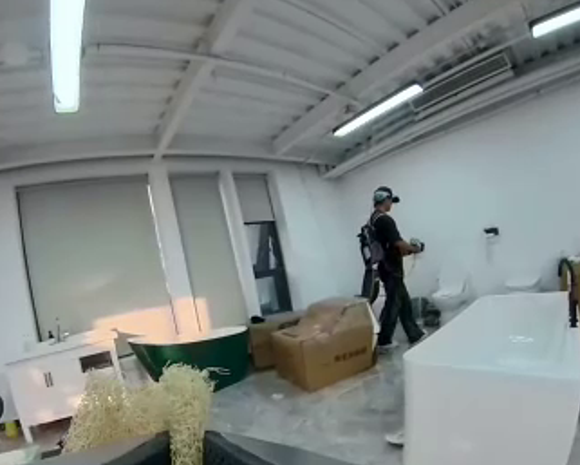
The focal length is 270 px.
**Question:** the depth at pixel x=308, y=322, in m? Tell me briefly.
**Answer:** The camera is separated from pixel x=308, y=322 by 2.54 m.

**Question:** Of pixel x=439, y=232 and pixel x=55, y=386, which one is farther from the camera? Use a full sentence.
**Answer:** Of pixel x=55, y=386 and pixel x=439, y=232, the more remote from the camera is pixel x=439, y=232.

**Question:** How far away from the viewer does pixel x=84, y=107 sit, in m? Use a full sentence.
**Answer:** As far as I can tell, pixel x=84, y=107 is 2.05 m from the camera.

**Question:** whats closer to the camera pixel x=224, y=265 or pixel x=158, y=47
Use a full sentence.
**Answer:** Pixel x=224, y=265 and pixel x=158, y=47 differ in depth, and the closer of them is pixel x=158, y=47.

